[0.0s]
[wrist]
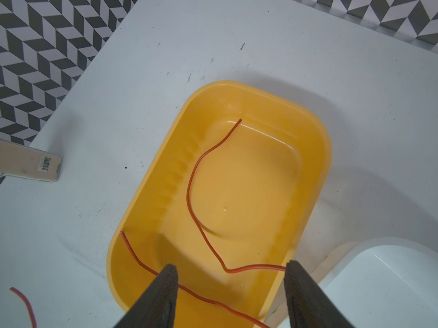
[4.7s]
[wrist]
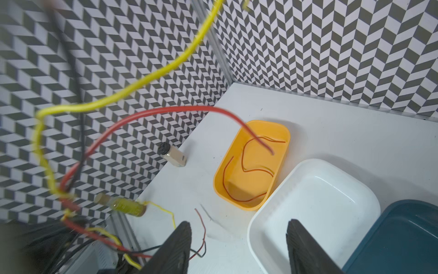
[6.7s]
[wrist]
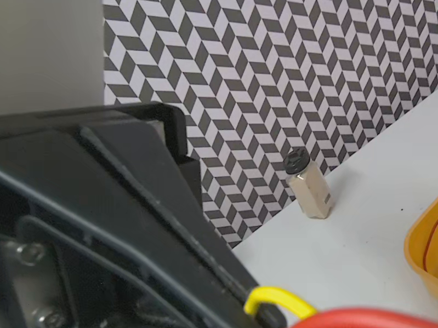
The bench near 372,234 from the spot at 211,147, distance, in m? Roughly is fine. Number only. 0.32
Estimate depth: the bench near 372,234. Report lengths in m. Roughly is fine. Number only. 0.52
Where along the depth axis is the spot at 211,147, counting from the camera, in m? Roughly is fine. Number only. 0.68
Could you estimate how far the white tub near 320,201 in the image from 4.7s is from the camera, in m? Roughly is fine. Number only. 0.37
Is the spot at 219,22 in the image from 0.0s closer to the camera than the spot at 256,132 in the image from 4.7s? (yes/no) Yes.
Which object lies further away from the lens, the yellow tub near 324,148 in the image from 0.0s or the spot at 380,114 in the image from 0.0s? spot at 380,114 in the image from 0.0s
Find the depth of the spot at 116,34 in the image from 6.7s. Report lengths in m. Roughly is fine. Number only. 0.61
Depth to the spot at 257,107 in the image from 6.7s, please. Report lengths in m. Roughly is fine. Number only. 0.68
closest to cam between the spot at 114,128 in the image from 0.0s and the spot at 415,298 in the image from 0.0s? spot at 415,298 in the image from 0.0s
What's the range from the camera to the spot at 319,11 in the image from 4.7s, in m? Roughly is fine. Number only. 0.37
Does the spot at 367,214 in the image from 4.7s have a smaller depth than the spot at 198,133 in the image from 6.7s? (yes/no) Yes.
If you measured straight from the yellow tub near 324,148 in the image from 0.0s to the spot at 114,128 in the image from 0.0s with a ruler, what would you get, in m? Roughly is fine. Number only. 0.31
